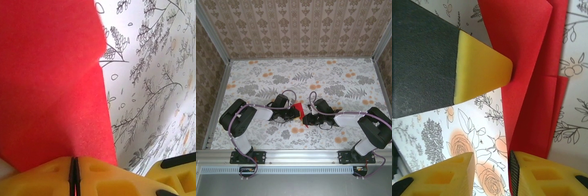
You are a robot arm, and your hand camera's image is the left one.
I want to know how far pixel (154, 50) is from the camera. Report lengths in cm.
It's roughly 15cm from the lens.

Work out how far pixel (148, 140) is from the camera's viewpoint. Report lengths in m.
It's 0.19m away.

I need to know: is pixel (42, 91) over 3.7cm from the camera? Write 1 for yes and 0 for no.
1

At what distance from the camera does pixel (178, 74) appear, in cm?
Approximately 22cm.

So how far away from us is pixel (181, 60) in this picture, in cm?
It's 21cm away.

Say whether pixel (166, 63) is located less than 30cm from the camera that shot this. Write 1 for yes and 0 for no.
1

